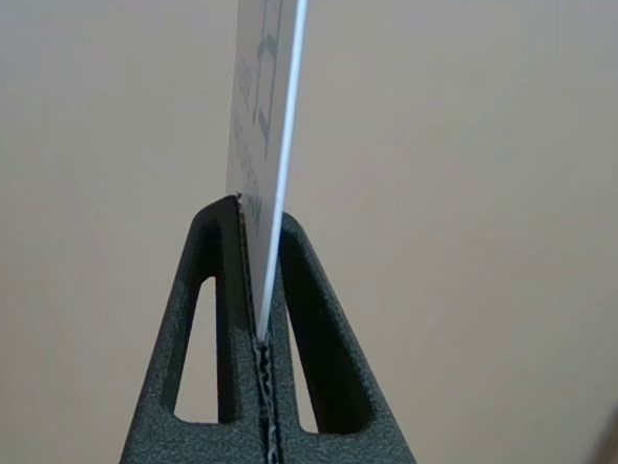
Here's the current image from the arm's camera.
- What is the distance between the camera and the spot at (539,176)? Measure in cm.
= 65.4
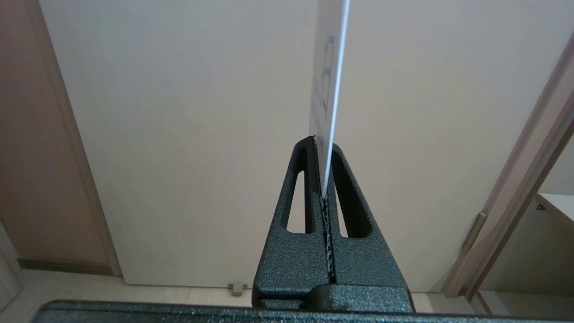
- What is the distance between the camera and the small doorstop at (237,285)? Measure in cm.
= 82.2
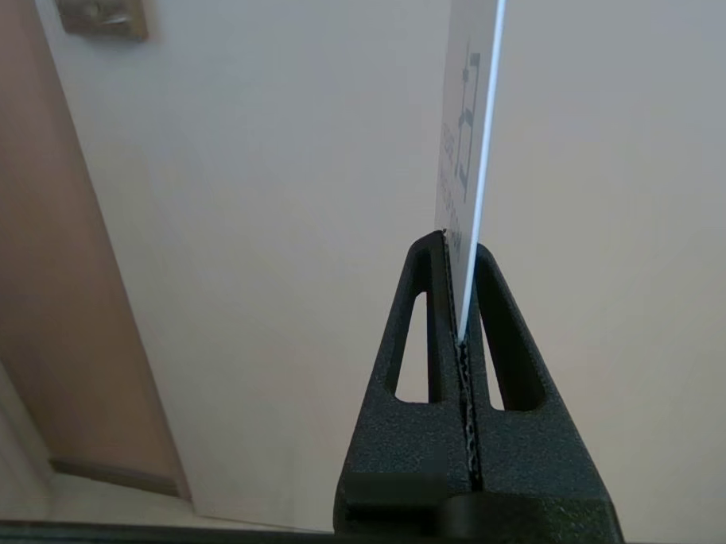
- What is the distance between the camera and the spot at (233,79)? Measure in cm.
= 50.0
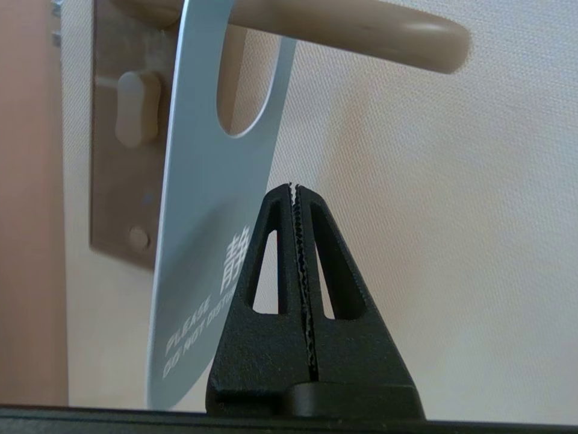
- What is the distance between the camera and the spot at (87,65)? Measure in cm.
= 17.9
